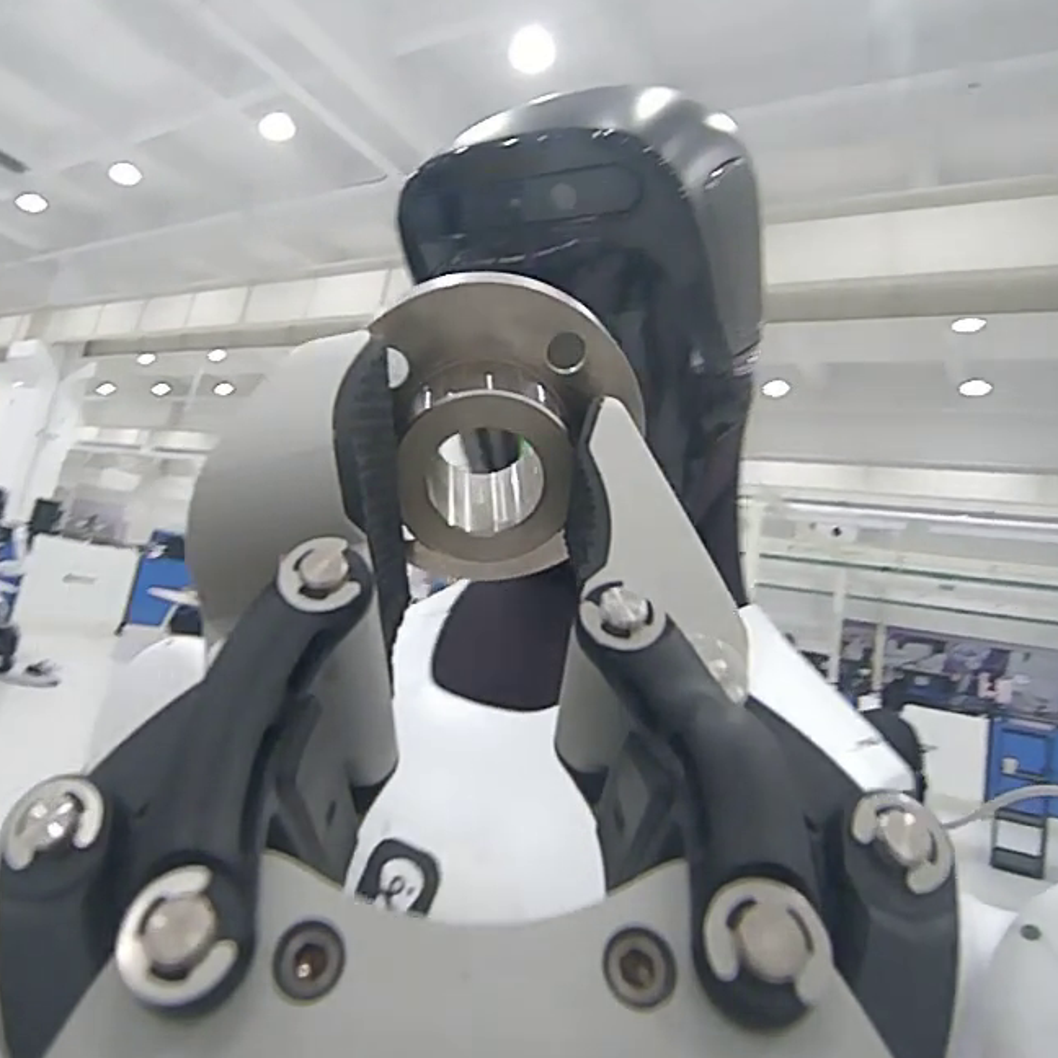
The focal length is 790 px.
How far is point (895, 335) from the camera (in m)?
6.59
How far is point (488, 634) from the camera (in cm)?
36.7
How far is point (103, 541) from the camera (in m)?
7.26
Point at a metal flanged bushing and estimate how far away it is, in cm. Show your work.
Location: (508, 369)
Edge pixels: (490, 274), (540, 568)
Span in the image = √((540 − 490)² + (568 − 274)²) = 298 px
Physical span ≈ 5.3 cm
Depth = focal length × physical span / span in the image = 790 × 5.3 / 298 = 14.1 cm
